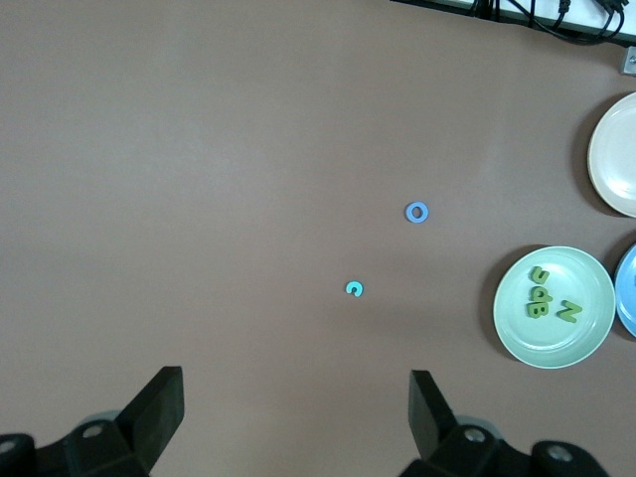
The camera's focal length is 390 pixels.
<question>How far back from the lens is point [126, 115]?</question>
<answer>~22.7 inches</answer>
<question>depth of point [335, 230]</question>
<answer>~23.8 inches</answer>
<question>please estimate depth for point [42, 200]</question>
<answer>~22.9 inches</answer>
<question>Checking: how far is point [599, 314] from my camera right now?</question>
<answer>~24.0 inches</answer>
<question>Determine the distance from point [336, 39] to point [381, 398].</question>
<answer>~22.5 inches</answer>
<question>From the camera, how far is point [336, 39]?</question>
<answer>~22.8 inches</answer>
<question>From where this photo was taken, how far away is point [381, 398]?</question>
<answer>~24.8 inches</answer>
